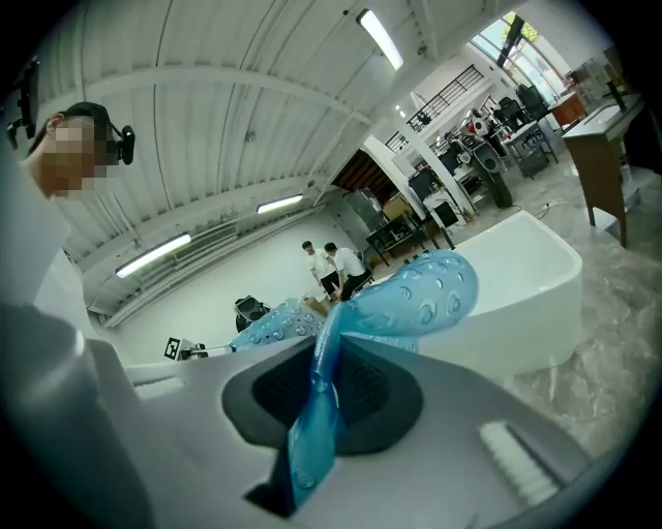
[request] Give the depth of the spot at pixel (410, 181) relative to the camera.
A) 6.72 m B) 3.78 m
[reply] B
[request] Give the depth of the spot at pixel (211, 164) relative to the camera.
A) 1.32 m B) 1.95 m
[reply] B
[request] What's the front-to-back distance from the spot at pixel (458, 190) to the spot at pixel (224, 334), relative to the camera?
A) 0.64 m B) 1.05 m
[reply] A
[request] Could you work out the distance between the spot at pixel (224, 334) and the spot at pixel (410, 181)?
A) 19.45 m B) 11.20 m C) 33.77 m D) 6.45 m
[reply] D
[request] depth from camera for the spot at pixel (299, 131)
A) 5.44 m B) 2.61 m C) 11.34 m D) 23.63 m
[reply] B
[request] Let me know the depth of the spot at pixel (218, 195).
A) 3.88 m B) 2.62 m
[reply] B
[request] Looking at this photo, what's the depth of the spot at pixel (185, 271)?
A) 3.00 m B) 2.03 m C) 1.37 m
[reply] A
[request] I need the actual distance from the spot at pixel (218, 195) to the spot at pixel (299, 131), not the on-screen one.
A) 1.03 m B) 4.11 m C) 2.06 m
[reply] C
